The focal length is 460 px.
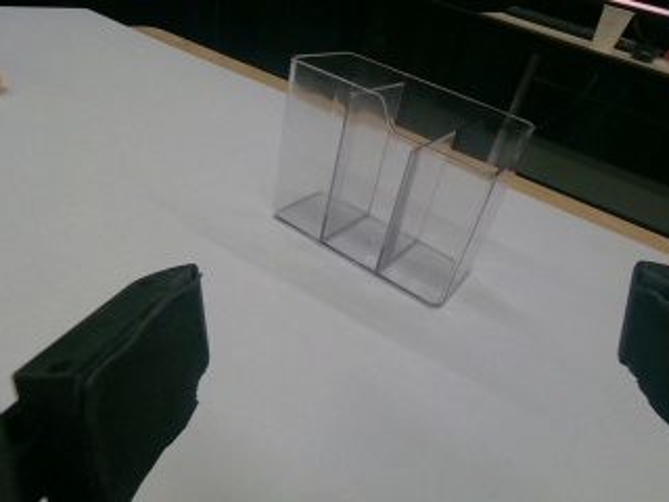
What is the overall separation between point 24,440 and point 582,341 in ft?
0.91

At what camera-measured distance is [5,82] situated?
0.39m

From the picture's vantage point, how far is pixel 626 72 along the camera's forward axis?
0.98 m

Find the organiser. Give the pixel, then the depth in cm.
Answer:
(398,174), 23.5 cm

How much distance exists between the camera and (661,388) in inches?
2.90

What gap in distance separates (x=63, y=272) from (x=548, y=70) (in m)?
1.69

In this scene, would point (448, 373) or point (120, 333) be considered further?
point (448, 373)

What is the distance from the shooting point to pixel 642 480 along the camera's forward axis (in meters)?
0.19

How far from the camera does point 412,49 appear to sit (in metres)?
1.82

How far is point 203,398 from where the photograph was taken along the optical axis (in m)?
0.19

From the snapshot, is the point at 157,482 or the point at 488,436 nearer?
the point at 157,482

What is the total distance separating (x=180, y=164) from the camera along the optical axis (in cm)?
33.9

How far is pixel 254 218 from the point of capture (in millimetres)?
301

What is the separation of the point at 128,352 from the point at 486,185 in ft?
0.61

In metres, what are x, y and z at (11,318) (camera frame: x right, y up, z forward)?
(-0.135, -0.029, 0.202)

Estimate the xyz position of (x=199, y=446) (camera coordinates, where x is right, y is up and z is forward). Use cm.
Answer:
(-4.9, -7.1, 17.0)

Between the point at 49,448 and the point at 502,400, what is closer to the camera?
the point at 49,448

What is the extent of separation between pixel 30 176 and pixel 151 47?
0.33 metres
